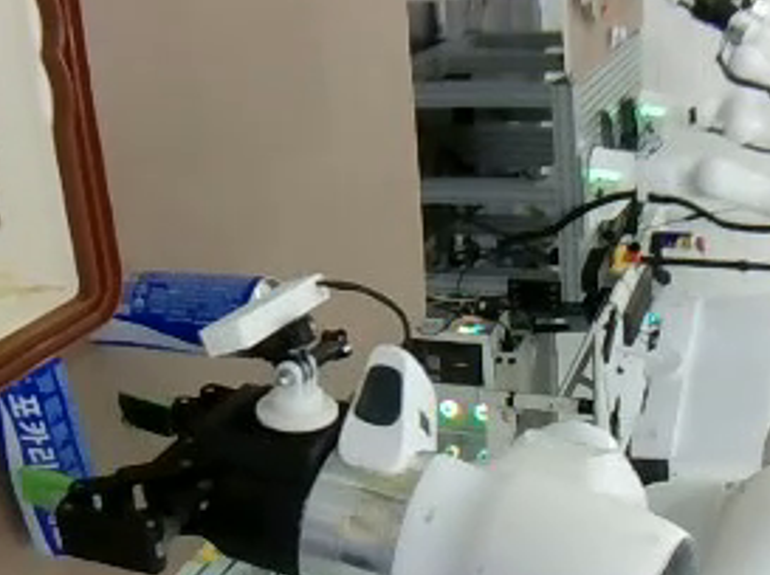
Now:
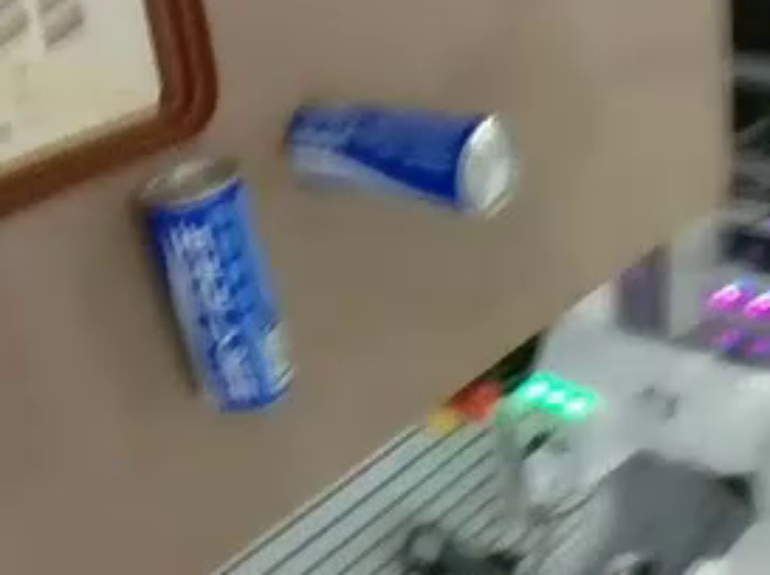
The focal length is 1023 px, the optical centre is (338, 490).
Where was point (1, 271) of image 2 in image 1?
out of view
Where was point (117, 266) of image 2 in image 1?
out of view
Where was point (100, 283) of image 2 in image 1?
out of view
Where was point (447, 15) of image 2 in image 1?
[196, 187]
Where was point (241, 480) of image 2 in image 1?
out of view
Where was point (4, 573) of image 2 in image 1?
out of view
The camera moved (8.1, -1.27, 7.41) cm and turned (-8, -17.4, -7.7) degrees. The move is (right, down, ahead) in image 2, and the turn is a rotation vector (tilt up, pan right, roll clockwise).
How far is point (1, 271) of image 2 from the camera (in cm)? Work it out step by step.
Match in image 1: out of view, so can't triangulate
Depth by eye ≈ 47.2 cm
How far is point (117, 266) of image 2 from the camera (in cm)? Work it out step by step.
Match in image 1: out of view, so can't triangulate
Depth by eye ≈ 52.0 cm
